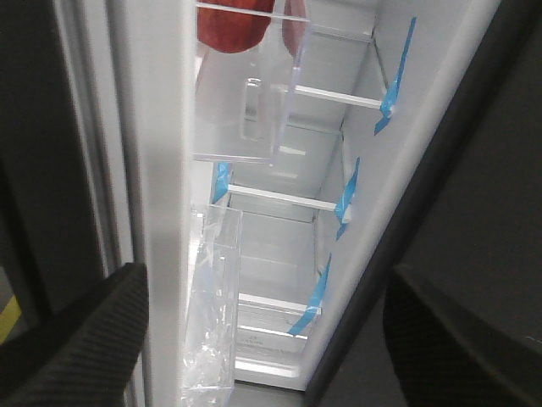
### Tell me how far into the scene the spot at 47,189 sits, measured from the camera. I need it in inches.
Approx. 6.5 inches

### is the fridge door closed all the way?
no, it's open and you can see the shelves inside.

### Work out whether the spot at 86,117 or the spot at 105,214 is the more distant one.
The spot at 105,214

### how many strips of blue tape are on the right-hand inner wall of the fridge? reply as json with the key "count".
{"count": 3}

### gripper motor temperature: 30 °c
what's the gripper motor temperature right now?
30 °c

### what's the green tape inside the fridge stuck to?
the tape is actually blue, and it's stuck on the inner walls by the shelves.

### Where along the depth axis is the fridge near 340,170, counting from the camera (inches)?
Approx. 41.3 inches

